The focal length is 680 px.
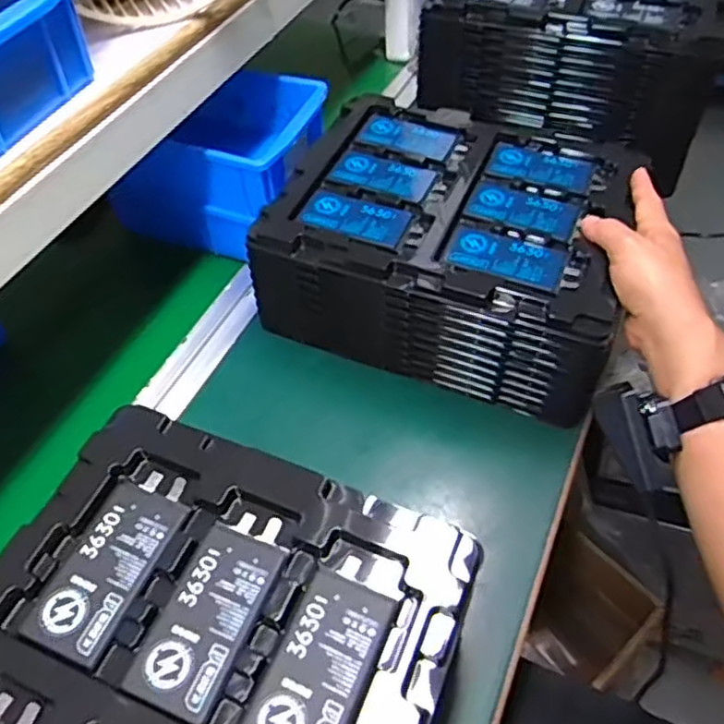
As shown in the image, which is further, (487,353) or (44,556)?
(487,353)

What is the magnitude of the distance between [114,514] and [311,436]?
20.2 centimetres

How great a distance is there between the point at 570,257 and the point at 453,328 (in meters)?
0.103

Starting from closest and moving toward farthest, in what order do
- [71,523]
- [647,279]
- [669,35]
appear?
[71,523], [647,279], [669,35]

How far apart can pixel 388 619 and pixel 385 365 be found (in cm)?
27.3

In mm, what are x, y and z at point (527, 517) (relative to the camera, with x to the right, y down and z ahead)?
(117, 110, 480)

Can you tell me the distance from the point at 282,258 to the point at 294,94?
0.206m

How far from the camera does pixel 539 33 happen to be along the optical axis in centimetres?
64.2

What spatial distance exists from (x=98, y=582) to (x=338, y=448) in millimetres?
230

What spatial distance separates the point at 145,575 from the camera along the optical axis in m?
0.332

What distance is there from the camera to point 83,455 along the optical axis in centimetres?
36.9

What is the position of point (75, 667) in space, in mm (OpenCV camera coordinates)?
(-130, 138, 307)

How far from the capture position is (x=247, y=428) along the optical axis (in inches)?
20.95

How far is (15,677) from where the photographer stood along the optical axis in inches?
11.97

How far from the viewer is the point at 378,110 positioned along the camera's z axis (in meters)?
0.623

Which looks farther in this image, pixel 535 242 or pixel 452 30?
pixel 452 30

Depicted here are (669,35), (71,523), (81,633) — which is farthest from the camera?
(669,35)

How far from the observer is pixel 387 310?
1.690 ft

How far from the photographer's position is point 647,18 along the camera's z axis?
0.625 meters

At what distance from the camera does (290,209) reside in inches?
21.02

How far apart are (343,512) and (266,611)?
0.062 meters

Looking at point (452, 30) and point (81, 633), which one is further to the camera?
point (452, 30)

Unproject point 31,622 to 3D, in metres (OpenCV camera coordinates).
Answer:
(-0.155, 0.123, 0.319)
